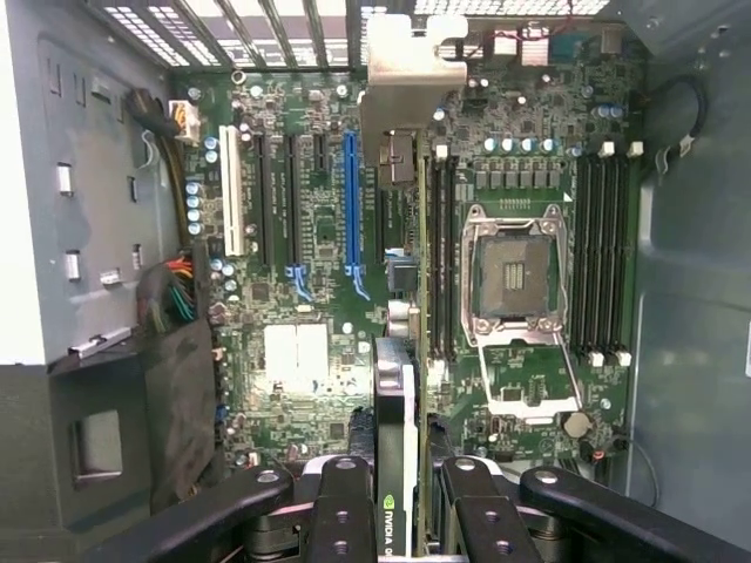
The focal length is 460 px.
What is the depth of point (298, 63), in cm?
30.1
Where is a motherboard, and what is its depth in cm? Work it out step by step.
Pixel: (530, 155)
Opposite edges: (211, 275), (635, 240)
Size in pixels = √((635 − 211)² + (275 − 240)²) = 425 px
Physical size ≈ 30.4 cm
Distance from the camera = focal length × physical size / size in pixels = 460 × 30.4 / 425 = 32.9 cm
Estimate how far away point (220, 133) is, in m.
0.315
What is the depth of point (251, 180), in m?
0.321
